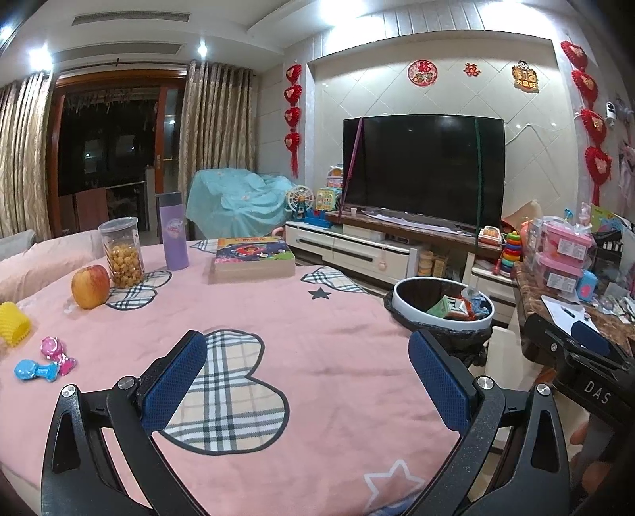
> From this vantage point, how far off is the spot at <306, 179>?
Around 2.27 meters
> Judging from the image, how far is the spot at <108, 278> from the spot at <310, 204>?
Around 1.90 meters
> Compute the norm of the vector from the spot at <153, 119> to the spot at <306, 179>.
Around 2.38 meters
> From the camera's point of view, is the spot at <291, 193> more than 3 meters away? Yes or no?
No
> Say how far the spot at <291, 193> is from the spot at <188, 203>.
Around 1.13 meters
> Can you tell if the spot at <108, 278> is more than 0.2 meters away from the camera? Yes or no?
Yes
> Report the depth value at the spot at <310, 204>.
Around 2.15 meters
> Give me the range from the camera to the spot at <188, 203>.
Around 2.33 meters
